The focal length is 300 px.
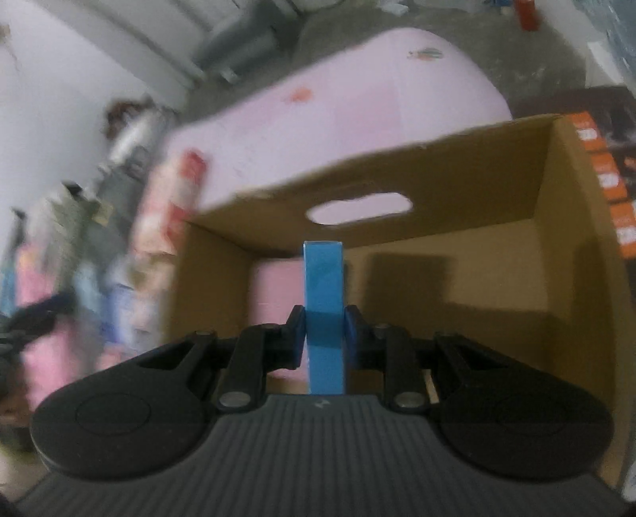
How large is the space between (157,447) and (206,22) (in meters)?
2.488

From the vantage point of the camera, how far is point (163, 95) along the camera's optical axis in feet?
7.450

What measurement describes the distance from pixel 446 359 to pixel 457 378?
0.036 feet

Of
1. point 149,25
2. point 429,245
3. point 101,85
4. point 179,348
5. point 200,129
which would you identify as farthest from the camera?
point 101,85

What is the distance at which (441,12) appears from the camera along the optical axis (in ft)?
3.273

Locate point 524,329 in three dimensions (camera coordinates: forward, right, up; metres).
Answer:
(0.167, 0.138, -0.058)

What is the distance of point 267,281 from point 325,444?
24.1cm

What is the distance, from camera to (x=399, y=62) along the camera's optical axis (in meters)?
0.340

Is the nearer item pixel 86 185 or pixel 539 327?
pixel 539 327

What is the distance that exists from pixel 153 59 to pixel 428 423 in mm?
3069

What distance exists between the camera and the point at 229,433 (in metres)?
0.046

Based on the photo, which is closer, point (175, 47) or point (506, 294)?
point (506, 294)

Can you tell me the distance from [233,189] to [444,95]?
0.311 m

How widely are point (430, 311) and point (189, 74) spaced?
9.491 feet

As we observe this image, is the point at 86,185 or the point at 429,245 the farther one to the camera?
the point at 86,185

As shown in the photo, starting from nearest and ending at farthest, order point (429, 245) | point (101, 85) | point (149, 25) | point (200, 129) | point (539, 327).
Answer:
point (539, 327) → point (429, 245) → point (200, 129) → point (149, 25) → point (101, 85)

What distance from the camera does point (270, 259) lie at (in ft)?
0.956

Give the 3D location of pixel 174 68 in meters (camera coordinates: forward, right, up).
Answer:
(2.110, -1.396, 1.645)

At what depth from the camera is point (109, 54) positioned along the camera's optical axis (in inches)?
66.47

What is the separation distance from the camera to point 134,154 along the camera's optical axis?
23.81 inches

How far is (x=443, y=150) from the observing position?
13.8 cm

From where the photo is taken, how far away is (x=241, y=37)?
4.355 ft

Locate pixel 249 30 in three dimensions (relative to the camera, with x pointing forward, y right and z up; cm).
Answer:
(128.3, -42.0, 120.0)
